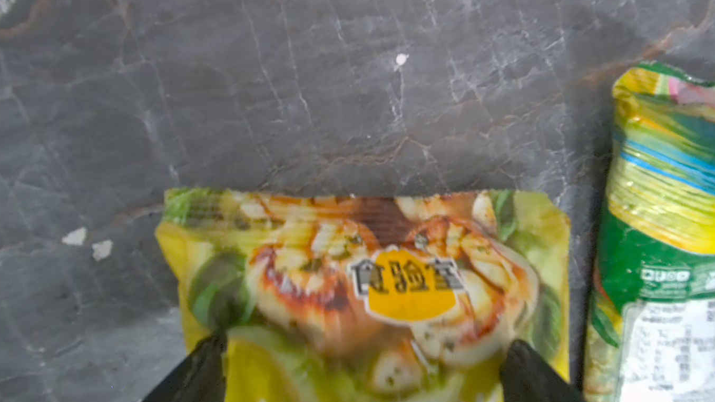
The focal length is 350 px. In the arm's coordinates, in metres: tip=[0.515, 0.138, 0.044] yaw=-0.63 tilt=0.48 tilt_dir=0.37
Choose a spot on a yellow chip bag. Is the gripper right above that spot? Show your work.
Yellow chip bag: pixel (363, 269)
Where the gripper would land: (362, 354)
Error right in the image ≈ -0.001 m
Error up in the image ≈ 0.023 m
Image right, in the arm's axes = (cos(yaw), sin(yaw)) = (cos(-0.63), sin(-0.63)) = (0.808, -0.589)
Image up, in the arm's axes = (-sin(yaw), cos(yaw)) = (0.589, 0.808)
Move = error right · image right + error up · image up = -0.001 · (0.808, -0.589) + 0.023 · (0.589, 0.808) = (0.013, 0.019) m
Goal = tip + move = (0.515, 0.138) + (0.013, 0.019) = (0.528, 0.157) m
Length of the move = √(0.013² + 0.019²) = 0.023 m
Lined up (within 0.02 m)? 0.023 ≥ 0.02, so no
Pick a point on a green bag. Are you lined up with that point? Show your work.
Green bag: pixel (703, 245)
Where the gripper would land: (362, 354)
Error right in the image ≈ 0.129 m
Error up in the image ≈ 0.016 m
Image right, in the arm's axes = (cos(yaw), sin(yaw)) = (cos(-0.63), sin(-0.63)) = (0.808, -0.589)
Image up, in the arm's axes = (-sin(yaw), cos(yaw)) = (0.589, 0.808)
Move = error right · image right + error up · image up = 0.129 · (0.808, -0.589) + 0.016 · (0.589, 0.808) = (0.114, -0.063) m
Goal = tip + move = (0.515, 0.138) + (0.114, -0.063) = (0.629, 0.075) m
Length of the move = √(0.114² + (-0.063)²) = 0.130 m
Lined up (within 0.02 m)? 0.130 ≥ 0.02, so no
